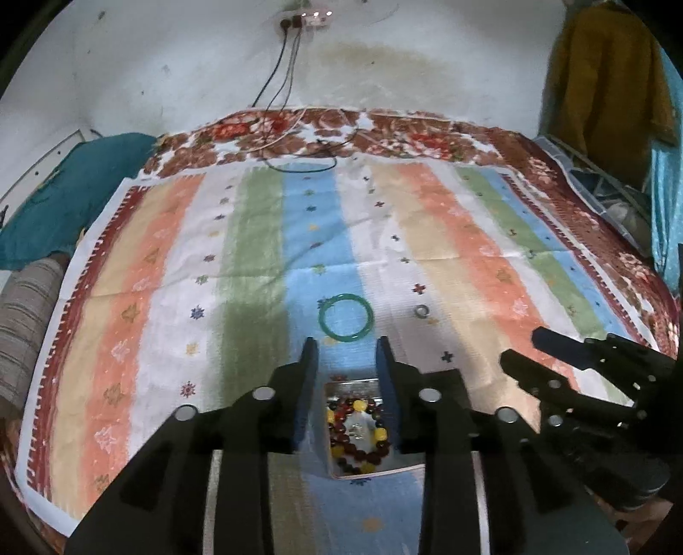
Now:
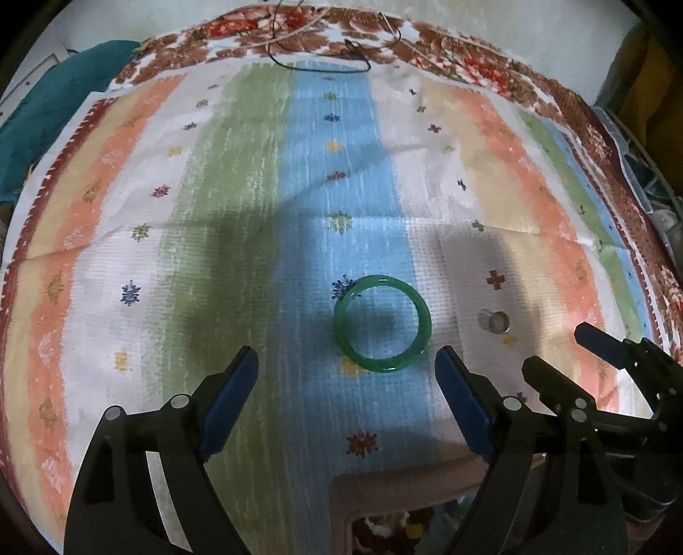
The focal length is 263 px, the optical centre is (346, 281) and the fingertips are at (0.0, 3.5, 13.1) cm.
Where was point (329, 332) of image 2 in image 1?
[317, 324]
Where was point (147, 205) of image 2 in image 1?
[202, 265]
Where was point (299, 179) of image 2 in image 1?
[294, 249]
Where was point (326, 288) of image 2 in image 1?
[314, 303]
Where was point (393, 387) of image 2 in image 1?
[355, 350]
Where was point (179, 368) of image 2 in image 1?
[231, 346]
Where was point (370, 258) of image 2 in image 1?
[337, 286]
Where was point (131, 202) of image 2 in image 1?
[189, 263]
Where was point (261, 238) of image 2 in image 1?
[276, 281]
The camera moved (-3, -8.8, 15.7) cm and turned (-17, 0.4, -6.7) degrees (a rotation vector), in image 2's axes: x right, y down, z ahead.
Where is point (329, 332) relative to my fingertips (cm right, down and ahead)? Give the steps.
Match in image 1: (317, 324)
Lens distortion: small
Corrected for the turn = (317, 324) rotated by (17, -0.4, 6.7) degrees = (315, 242)
Parallax in y = 242 - 332 = -90 px
Pixels from centre = 242 - 281 = -39 px
Depth = (focal length * move down - pixels from centre * move ahead) / parallax = (263 * (-8.8) - (-39) * 15.7) / (-90) = (-2314.4 - (-612.3)) / (-90) = -1702.1 / (-90) = 18.9 cm
Right of the camera = (x - centre x) * depth / focal length = (329 - 346) * 18.9 / 263 = -1.2 cm
Down from the camera = (y - centre y) * depth / focal length = (332 - 281) * 18.9 / 263 = 3.7 cm
From the fingertips = (right, down, depth) - fingertips = (-1.2, 3.7, 18.9) - (0.0, 3.5, 13.1) = (-1.2, 0.2, 5.8) cm
Between the fingers? no
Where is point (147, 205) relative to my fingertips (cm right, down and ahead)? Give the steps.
Match in image 1: (202, 265)
Lens distortion: too large to triangulate
Estimated depth ≈ 20.2 cm
Right of the camera ≈ -20.1 cm
Down from the camera ≈ -7.7 cm
From the fingertips = (right, down, depth) - fingertips = (-20.1, -7.7, 20.2) - (0.0, 3.5, 13.1) = (-20.1, -11.2, 7.1) cm
Between the fingers? no
